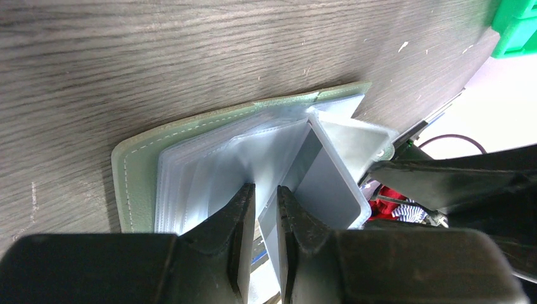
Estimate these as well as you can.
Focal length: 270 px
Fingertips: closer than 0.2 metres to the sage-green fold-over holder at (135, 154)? yes
